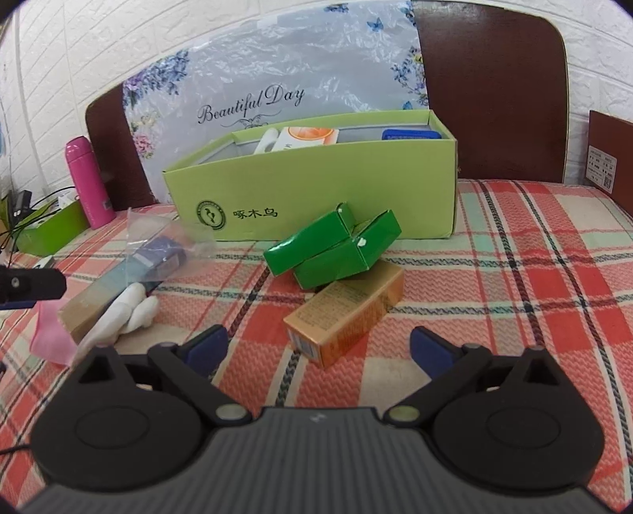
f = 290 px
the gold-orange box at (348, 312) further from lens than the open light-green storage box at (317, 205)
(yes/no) No.
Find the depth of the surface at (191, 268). Approx. 269 mm.
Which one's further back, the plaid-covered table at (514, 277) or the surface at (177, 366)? The plaid-covered table at (514, 277).
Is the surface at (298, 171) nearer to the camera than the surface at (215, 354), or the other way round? The surface at (215, 354).
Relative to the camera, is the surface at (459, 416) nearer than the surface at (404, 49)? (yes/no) Yes.
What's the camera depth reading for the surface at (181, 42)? Approx. 341 mm.
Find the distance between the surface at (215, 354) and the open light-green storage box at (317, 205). Approx. 168 mm.
